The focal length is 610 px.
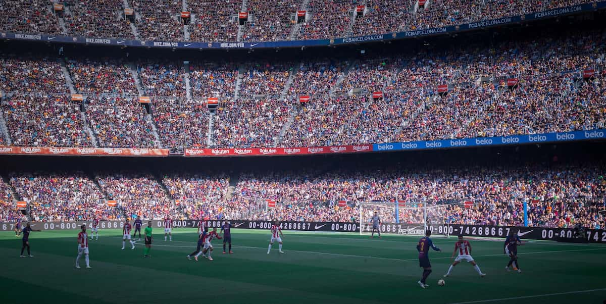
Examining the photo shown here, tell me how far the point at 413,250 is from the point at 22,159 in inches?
1881

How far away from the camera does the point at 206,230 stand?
32562 millimetres

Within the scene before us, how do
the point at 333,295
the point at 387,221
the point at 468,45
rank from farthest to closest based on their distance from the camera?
1. the point at 468,45
2. the point at 387,221
3. the point at 333,295

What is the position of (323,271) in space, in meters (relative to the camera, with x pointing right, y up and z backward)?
(0.88, -5.16, -26.47)

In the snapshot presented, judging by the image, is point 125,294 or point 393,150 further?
point 393,150

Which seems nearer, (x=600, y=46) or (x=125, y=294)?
(x=125, y=294)

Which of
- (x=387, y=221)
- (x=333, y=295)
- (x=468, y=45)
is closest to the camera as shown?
(x=333, y=295)

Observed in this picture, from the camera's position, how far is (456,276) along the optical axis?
24.4 m

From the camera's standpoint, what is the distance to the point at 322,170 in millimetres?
69062

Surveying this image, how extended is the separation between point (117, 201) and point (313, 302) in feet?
172

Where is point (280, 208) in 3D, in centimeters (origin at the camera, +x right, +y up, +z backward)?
(-238, -595, -6475)

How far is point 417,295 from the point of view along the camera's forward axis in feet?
64.7

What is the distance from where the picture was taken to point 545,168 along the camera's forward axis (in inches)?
2157

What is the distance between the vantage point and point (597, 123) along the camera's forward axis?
166 ft

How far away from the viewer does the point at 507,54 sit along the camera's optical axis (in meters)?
64.1

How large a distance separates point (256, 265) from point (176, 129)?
44.4 m

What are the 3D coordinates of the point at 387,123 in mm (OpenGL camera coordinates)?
(8942, 2981, -65125)

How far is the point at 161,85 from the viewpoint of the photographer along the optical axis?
2953 inches

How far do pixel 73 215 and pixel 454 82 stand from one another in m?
42.2

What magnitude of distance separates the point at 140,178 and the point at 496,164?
3911 centimetres

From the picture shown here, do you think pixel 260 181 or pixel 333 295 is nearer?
pixel 333 295

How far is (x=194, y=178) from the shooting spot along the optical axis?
71.5m

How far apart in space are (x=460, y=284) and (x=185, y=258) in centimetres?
1576
